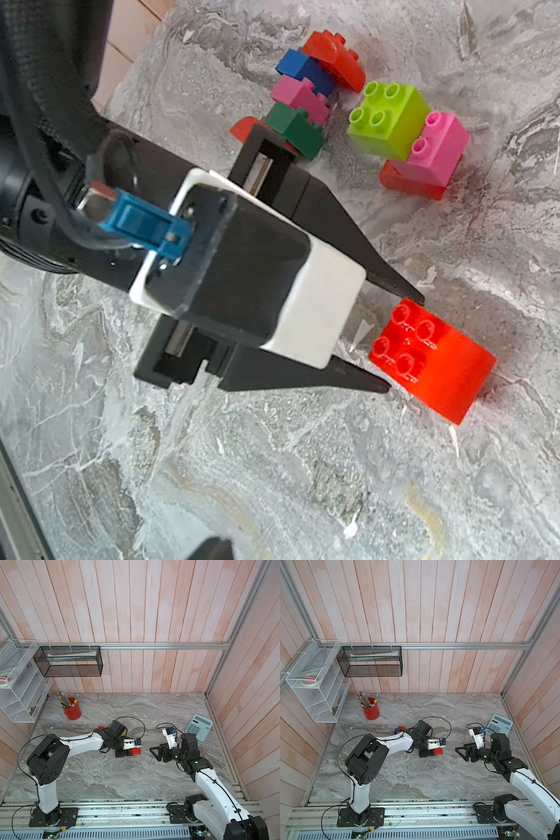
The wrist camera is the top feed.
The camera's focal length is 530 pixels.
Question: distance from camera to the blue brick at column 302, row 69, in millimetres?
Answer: 407 millimetres

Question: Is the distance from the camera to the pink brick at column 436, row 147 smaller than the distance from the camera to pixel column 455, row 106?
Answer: yes

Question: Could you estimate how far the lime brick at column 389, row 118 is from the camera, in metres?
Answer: 0.268 metres

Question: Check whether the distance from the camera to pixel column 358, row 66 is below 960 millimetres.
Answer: yes

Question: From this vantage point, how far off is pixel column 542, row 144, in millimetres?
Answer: 264 millimetres

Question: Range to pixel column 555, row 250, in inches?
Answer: 9.3 inches

